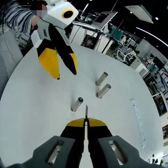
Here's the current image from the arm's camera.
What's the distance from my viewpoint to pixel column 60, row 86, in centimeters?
23.6 cm

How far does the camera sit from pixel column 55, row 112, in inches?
7.0 in

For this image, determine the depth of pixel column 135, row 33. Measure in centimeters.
352.0 cm

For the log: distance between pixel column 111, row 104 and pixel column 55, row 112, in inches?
8.3 in

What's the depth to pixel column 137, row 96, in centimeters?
40.8 cm

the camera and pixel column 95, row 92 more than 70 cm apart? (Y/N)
N

